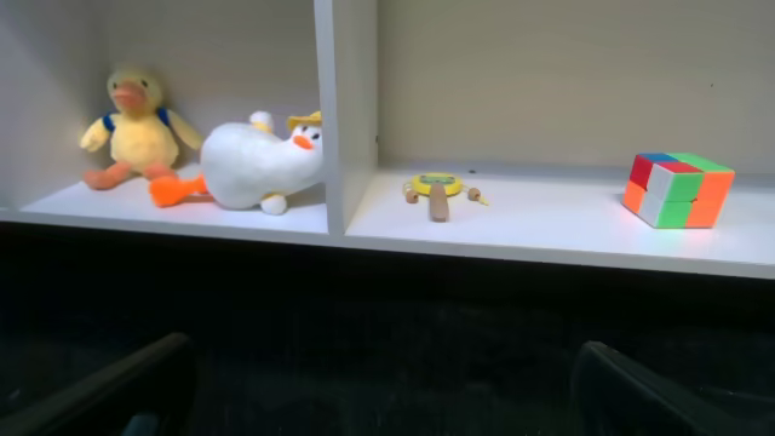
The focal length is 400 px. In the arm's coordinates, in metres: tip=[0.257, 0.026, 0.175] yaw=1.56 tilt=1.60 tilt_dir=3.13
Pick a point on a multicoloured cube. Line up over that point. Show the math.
Multicoloured cube: pixel (679, 183)
Spot straight below the gripper: below the picture
Offset right in the picture ≈ 0.228 m
Offset up in the picture ≈ 0.226 m
Picture right, in the arm's axes = (cos(yaw), sin(yaw)) = (cos(1.56), sin(1.56)) = (0.011, 1.000)
Picture up, in the arm's axes = (-sin(yaw), cos(yaw)) = (-1.000, 0.011)
Move = offset right * picture right + offset up * picture up = 0.228 * (0.011, 1.000) + 0.226 * (-1.000, 0.011) = (-0.223, 0.230) m
New position = tip + move = (0.257, 0.026) + (-0.223, 0.230) = (0.034, 0.256) m
Distance to move = sqrt((-0.223)^2 + 0.230^2) = 0.320 m
Already lined up (within 0.02 m)? 0.320 >= 0.02, so no
